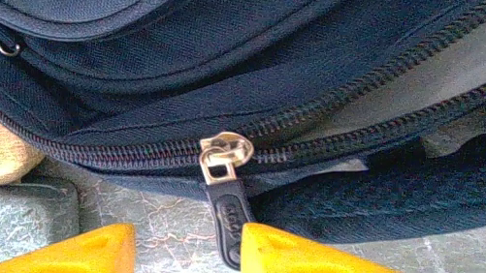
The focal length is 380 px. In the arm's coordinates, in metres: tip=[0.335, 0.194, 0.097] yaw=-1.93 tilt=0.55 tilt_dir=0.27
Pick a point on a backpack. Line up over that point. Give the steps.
Backpack: pixel (265, 45)
Where the gripper would land: (205, 224)
Offset right in the picture ≈ 0.012 m
Offset up in the picture ≈ 0.053 m
Picture right, in the arm's axes = (cos(yaw), sin(yaw)) = (cos(-1.93), sin(-1.93)) = (-0.352, -0.936)
Picture up, in the arm's axes = (-sin(yaw), cos(yaw)) = (0.936, -0.352)
Move = offset right × picture right + offset up × picture up = 0.012 × (-0.352, -0.936) + 0.053 × (0.936, -0.352) = (0.045, -0.030) m
New position = tip + move = (0.335, 0.194) + (0.045, -0.030) = (0.380, 0.164) m
Distance to move = √(0.045² + (-0.030)²) = 0.054 m
Lined up before moving (within 0.02 m)? 0.054 ≥ 0.02, so no
